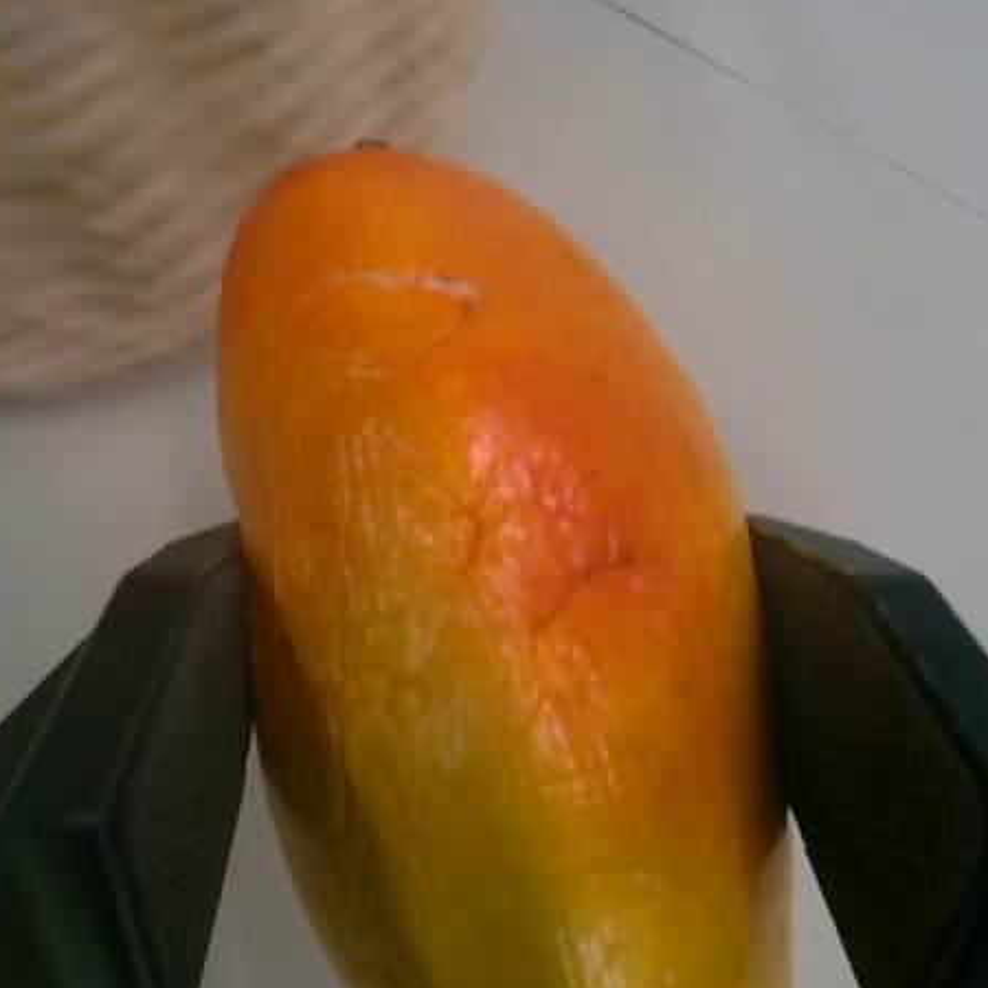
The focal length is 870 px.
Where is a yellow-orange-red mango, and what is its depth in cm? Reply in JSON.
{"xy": [514, 743], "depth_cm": 6.3}
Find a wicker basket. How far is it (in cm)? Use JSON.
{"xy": [20, 135], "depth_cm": 11.1}
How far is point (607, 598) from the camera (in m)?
0.069
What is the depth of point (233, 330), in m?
0.085
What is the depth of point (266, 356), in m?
0.080
